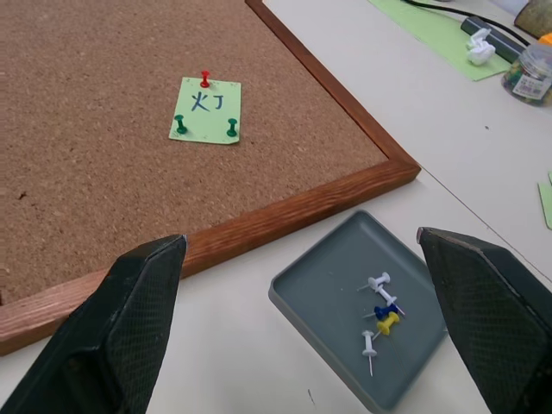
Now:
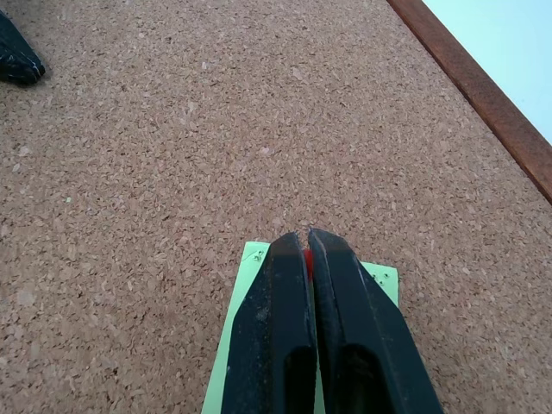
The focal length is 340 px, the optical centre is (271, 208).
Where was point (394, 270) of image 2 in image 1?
[240, 83]
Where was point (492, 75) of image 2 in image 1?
[288, 26]
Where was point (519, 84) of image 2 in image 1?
[300, 29]
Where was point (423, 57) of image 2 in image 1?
[256, 19]
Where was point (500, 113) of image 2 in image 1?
[288, 38]
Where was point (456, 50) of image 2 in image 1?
[272, 16]
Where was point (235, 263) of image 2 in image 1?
[179, 82]
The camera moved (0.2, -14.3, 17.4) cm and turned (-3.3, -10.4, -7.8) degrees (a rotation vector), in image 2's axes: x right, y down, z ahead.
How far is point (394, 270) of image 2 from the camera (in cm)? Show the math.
In image 1: (240, 83)
Lens distortion: small
Without the rotation = (240, 83) rotated by (3.3, 10.4, 7.8) degrees = (321, 61)
Parallax in y = 61 − 270 = -209 px
Pixels from centre = 61 − 208 = -147 px
Depth = (focal length × move down − pixels from centre × move ahead) / parallax = (340 × (-14.3) − (-147) × 17.4) / (-209) = (-4862 − (-2557.8)) / (-209) = -2304.2 / (-209) = 11.0 cm
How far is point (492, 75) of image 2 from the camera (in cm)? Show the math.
In image 1: (288, 26)
Lens distortion: small
Without the rotation = (288, 26) rotated by (3.3, 10.4, 7.8) degrees = (381, 2)
Parallax in x = 381 − 492 = -111 px
Pixels from centre = 381 − 271 = 110 px
Depth = (focal length × move right − pixels from centre × move ahead) / parallax = (340 × 0.2 − 110 × 17.4) / (-111) = (68 − 1914) / (-111) = -1846 / (-111) = 16.6 cm
